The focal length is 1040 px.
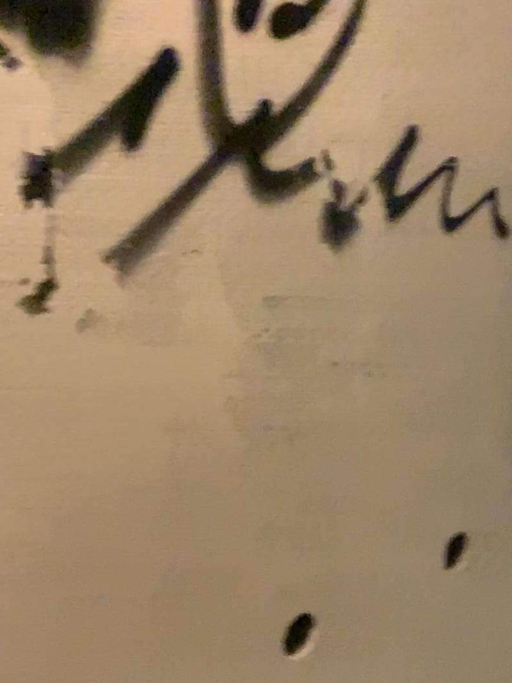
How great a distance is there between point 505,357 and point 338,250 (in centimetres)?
52

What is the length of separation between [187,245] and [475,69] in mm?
616

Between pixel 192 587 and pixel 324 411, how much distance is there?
12.6 inches

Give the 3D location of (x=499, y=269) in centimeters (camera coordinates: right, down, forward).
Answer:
(42, -12, 178)

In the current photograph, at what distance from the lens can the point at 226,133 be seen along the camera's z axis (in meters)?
1.29

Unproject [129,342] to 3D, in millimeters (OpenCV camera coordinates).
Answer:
(-150, 2, 1242)

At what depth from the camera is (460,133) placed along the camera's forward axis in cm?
162

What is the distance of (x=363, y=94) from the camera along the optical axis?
4.74ft

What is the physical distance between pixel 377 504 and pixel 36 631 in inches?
25.1

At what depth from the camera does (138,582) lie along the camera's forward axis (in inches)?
52.3

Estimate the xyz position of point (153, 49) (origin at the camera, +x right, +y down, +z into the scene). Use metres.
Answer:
(-0.11, -0.33, 1.19)

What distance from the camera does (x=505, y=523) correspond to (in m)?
1.97

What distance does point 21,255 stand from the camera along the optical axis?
1.11m

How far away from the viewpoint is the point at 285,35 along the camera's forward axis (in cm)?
133

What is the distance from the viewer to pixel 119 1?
1148 millimetres

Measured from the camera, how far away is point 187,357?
1.32 meters
